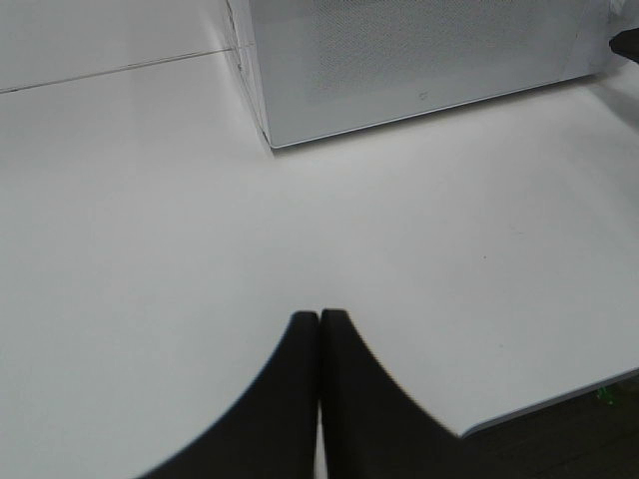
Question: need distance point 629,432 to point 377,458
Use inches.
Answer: It's about 57.0 inches.

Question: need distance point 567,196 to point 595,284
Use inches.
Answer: It's about 4.1 inches.

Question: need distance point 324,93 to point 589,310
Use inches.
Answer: It's about 11.9 inches.

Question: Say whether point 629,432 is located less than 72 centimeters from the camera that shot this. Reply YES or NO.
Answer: NO

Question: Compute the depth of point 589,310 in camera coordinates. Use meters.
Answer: About 0.396 meters from the camera.

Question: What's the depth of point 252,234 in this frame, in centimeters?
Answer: Roughly 47.4 centimeters.

